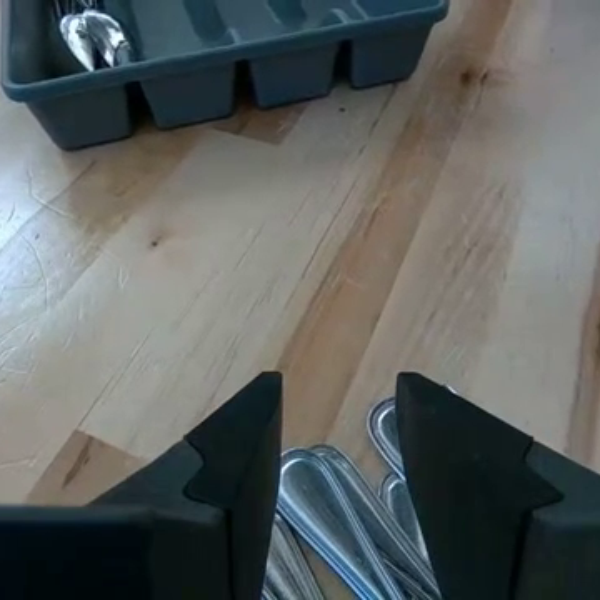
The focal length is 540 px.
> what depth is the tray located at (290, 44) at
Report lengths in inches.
Around 10.9 inches.
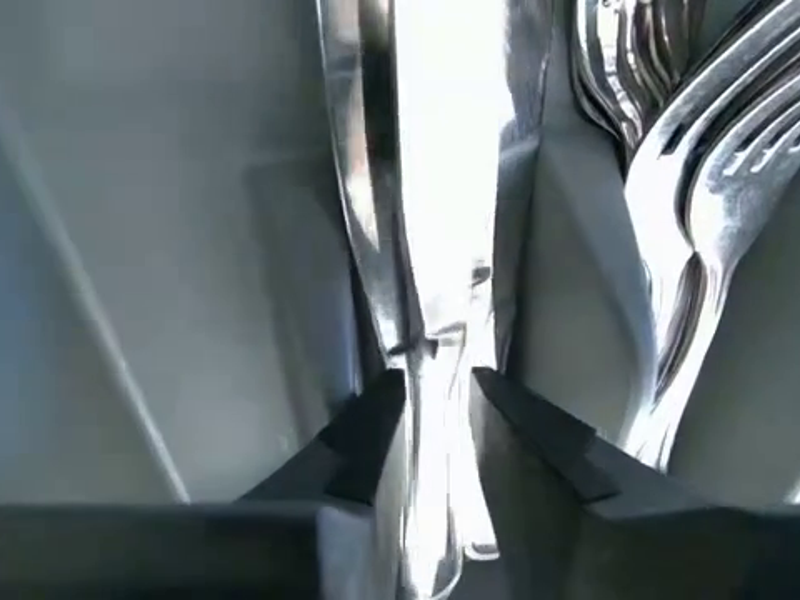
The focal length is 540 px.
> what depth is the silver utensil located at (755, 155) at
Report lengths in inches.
Around 3.9 inches.
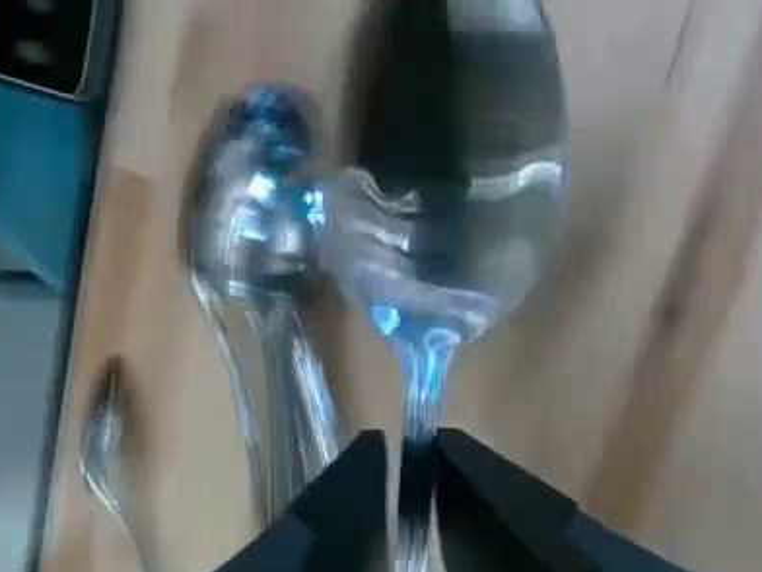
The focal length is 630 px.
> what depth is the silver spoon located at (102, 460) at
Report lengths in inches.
Around 9.4 inches.
